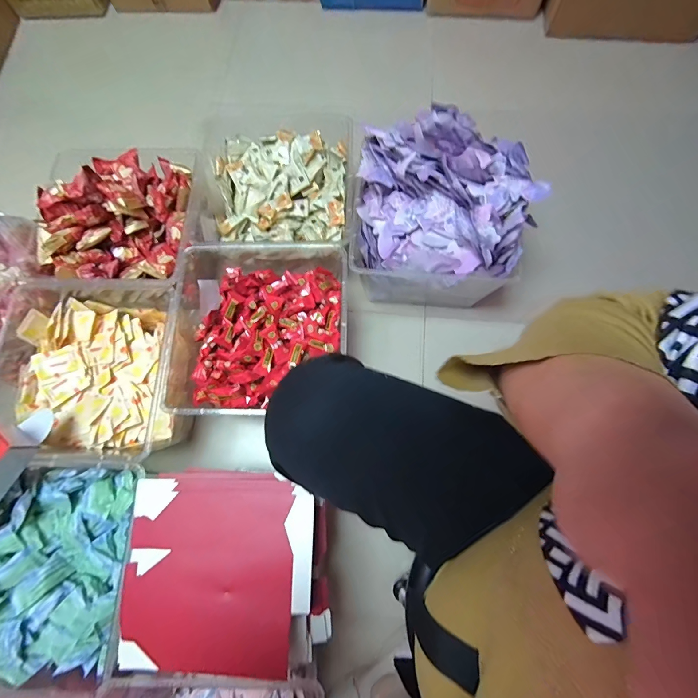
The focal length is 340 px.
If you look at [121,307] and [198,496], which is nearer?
[198,496]

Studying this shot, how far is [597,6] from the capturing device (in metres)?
1.075

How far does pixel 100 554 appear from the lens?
56.7 centimetres

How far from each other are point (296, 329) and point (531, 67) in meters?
1.213

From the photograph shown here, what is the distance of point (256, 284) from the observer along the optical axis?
67.5 cm

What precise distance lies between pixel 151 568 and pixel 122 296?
487 millimetres

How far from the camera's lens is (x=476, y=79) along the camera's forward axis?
117.4cm

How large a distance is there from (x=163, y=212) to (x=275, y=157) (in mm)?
253

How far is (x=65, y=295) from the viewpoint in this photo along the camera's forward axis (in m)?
0.654

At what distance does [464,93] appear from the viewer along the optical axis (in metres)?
1.208

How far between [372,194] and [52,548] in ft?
2.710

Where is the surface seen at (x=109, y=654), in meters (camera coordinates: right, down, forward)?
(-0.331, 0.422, 0.472)

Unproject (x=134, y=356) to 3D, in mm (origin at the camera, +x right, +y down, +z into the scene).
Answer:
(-413, 15, 656)

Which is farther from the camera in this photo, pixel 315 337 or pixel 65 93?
pixel 65 93

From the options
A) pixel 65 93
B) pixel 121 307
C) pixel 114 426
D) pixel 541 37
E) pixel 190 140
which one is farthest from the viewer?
pixel 190 140

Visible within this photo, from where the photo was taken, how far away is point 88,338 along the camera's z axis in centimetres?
65.6

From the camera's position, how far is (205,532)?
489mm

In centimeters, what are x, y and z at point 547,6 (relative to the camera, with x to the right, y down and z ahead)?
(64.1, -110.8, 110.6)

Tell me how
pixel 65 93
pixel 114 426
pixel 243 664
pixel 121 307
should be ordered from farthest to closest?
1. pixel 65 93
2. pixel 121 307
3. pixel 114 426
4. pixel 243 664

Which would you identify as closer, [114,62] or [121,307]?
[121,307]

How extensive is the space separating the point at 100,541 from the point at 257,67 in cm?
151.4

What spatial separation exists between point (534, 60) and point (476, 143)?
2.804 feet

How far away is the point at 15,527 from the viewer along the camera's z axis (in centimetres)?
53.5
